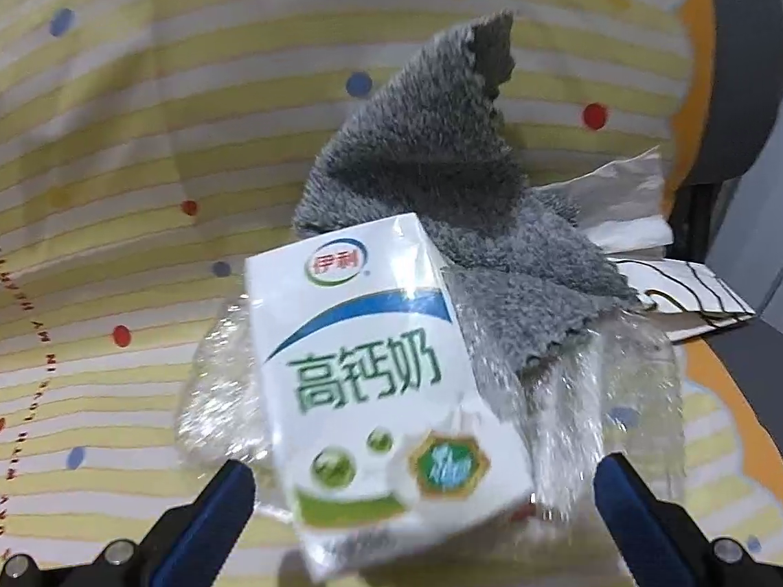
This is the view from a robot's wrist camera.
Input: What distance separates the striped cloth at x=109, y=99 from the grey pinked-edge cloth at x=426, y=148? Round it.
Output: 15 centimeters.
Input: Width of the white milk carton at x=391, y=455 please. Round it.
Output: 6 centimeters.
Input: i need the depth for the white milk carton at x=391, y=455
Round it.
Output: 12 centimeters.
